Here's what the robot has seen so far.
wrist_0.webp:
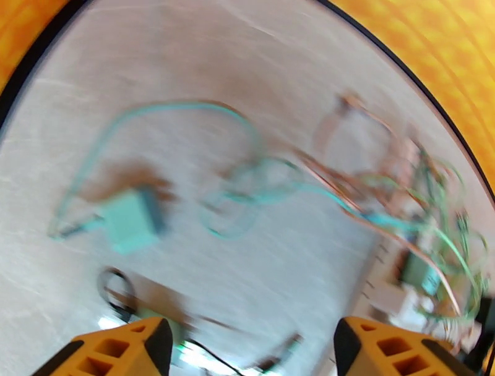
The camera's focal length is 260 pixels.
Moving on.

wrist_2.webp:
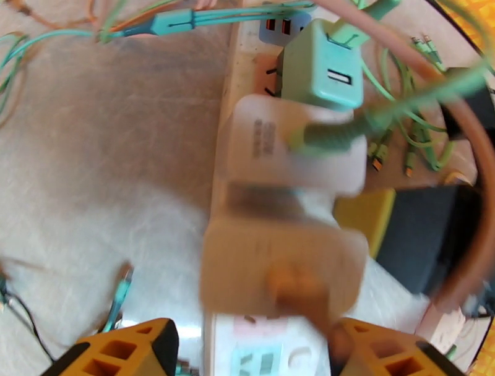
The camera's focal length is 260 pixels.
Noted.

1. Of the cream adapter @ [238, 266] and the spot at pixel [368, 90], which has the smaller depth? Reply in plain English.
Pretty sure it's the cream adapter @ [238, 266].
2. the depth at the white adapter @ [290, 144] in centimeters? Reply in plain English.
7.9 centimetres or so.
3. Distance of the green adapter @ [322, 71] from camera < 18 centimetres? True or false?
True.
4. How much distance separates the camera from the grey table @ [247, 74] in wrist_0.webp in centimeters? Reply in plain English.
Roughly 22.9 centimetres from the viewpoint.
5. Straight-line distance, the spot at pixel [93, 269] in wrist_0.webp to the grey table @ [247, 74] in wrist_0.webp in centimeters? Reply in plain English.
My estimate is 22.9 centimetres.
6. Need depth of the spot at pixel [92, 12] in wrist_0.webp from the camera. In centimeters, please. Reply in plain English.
Approximately 18.0 centimetres.
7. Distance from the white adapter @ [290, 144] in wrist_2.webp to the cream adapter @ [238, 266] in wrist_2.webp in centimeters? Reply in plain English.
I'd say 4.0 centimetres.
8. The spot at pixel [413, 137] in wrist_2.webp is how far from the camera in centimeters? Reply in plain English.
I'd say 19.7 centimetres.
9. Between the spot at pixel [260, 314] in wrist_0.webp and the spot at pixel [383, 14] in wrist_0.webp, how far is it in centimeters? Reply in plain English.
The distance is about 39.8 centimetres.
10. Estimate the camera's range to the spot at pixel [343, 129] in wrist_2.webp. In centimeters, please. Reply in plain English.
Roughly 5.6 centimetres from the viewpoint.
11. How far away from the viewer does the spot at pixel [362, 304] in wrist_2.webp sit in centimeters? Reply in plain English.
19.6 centimetres from the camera.
